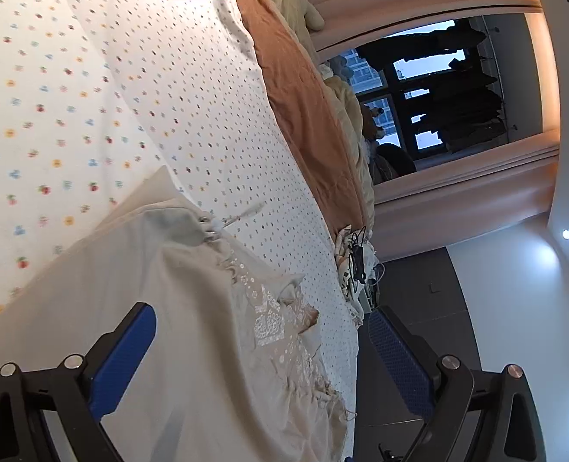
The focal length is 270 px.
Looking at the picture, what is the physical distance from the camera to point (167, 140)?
27.1 centimetres

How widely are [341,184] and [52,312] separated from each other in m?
0.899

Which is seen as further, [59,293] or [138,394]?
[138,394]

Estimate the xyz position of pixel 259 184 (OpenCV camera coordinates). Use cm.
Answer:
(-4.5, -8.5, 48.5)

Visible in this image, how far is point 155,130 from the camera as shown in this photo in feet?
0.832

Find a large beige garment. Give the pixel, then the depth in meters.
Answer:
(162,328), 0.196 meters

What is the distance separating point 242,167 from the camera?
44.0 centimetres

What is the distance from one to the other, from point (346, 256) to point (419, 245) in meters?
1.311

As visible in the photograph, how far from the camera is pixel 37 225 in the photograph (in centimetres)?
11.7

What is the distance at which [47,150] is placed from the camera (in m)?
0.128

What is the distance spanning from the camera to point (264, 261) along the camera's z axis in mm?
422

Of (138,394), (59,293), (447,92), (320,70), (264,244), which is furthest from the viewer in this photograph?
(447,92)

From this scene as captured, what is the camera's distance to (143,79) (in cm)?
24.6

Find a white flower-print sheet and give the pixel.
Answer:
[23,111]

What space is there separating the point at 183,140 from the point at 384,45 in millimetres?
1838

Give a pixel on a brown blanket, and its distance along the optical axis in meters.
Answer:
(296,81), 0.667 meters

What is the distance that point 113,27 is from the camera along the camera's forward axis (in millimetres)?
196

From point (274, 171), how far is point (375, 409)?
1.553 m

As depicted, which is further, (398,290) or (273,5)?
(398,290)

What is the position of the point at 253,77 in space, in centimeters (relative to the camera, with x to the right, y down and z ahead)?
(-6.9, -37.9, 58.0)
